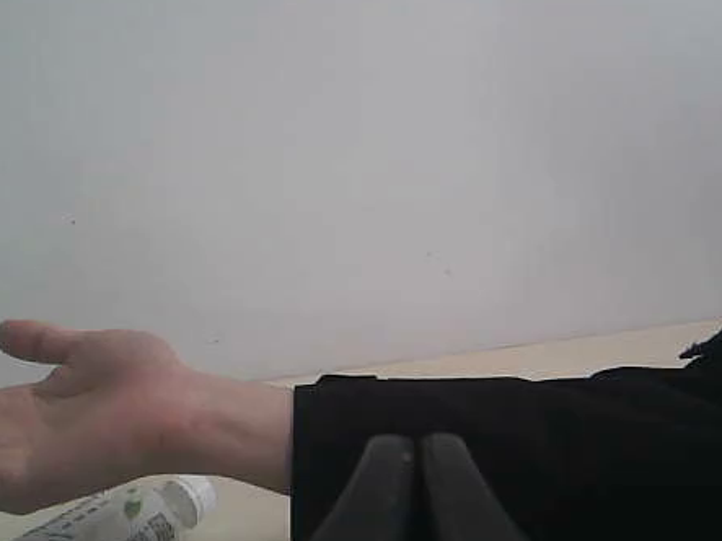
Which sits closer to the camera, point (158, 153) or the sleeve @ (595, 465), in this frame?
That's the sleeve @ (595, 465).
Point (589, 113) is how far from the camera?
Estimated at 66.3 cm.
In this picture, how far from the camera is point (688, 85)?
Point (688, 85) sits about 65.8 cm away.
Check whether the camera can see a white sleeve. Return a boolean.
False
